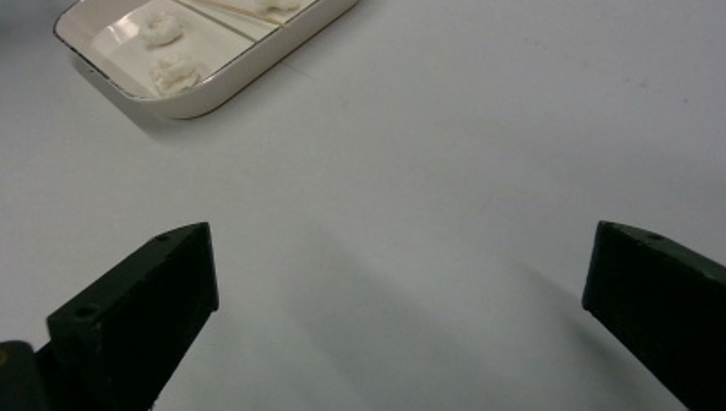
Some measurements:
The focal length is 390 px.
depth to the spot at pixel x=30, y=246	153 mm
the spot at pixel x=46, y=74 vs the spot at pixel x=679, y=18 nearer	the spot at pixel x=679, y=18
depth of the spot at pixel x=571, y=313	103 mm
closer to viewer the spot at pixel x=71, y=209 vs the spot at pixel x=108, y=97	the spot at pixel x=71, y=209
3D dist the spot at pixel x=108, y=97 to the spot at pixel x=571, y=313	234 mm
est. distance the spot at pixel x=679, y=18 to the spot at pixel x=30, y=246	284 mm
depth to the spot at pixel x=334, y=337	111 mm
